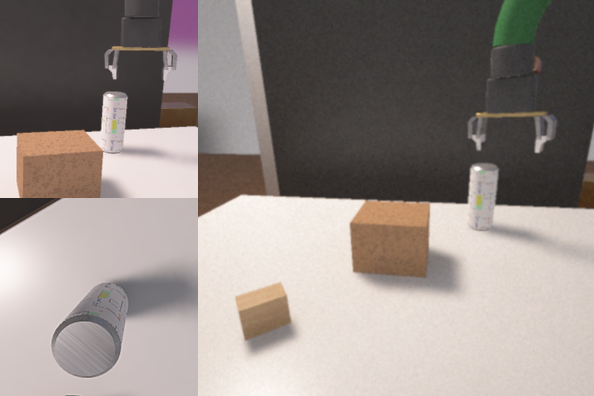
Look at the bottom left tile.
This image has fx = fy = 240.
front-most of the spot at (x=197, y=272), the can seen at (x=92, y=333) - the can seen at (x=92, y=333)
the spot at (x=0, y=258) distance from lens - 327 millimeters
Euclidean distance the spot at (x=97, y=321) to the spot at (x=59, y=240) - 158 millimeters
